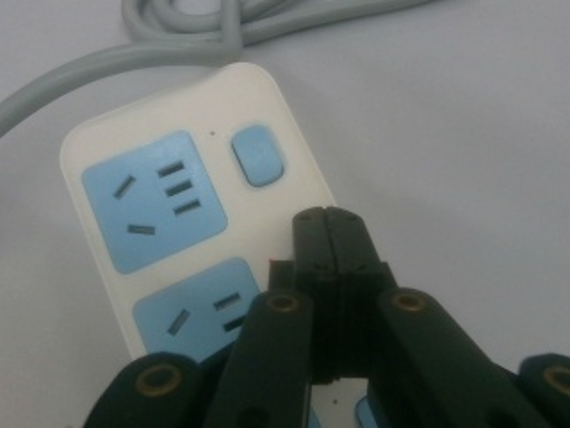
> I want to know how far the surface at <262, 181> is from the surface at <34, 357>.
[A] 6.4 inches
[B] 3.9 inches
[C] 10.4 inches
[B]
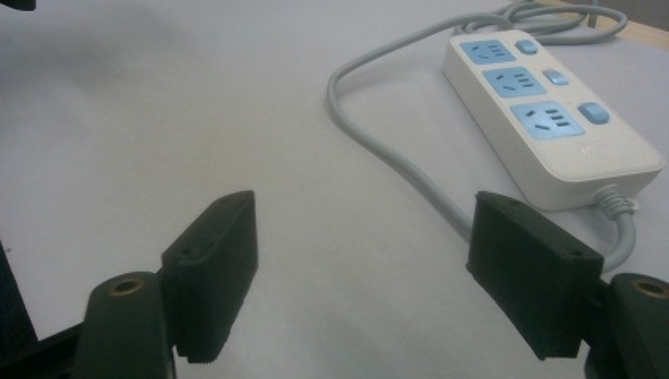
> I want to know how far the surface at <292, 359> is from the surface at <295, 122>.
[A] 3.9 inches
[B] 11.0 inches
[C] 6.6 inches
[C]
